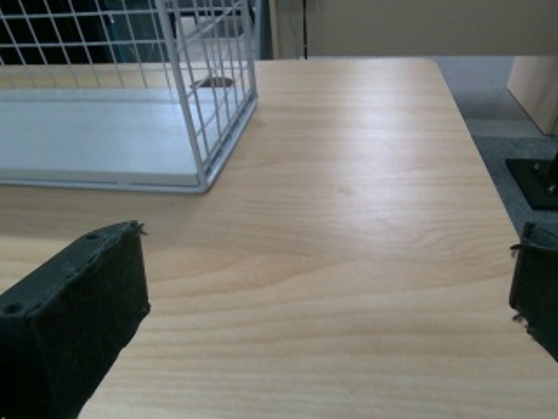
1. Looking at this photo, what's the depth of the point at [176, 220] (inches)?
9.3 in
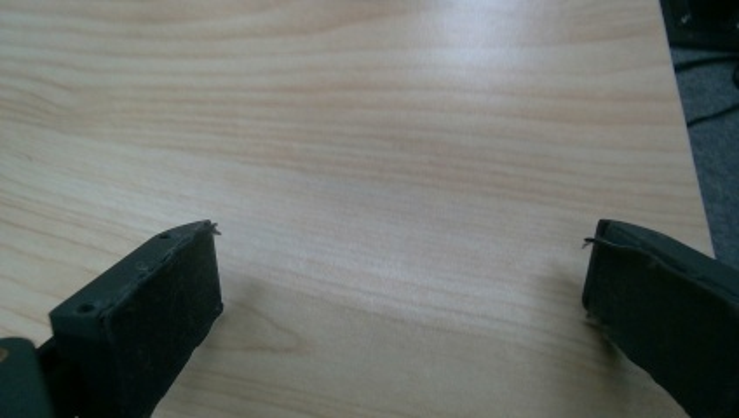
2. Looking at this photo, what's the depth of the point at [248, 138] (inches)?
4.9 in
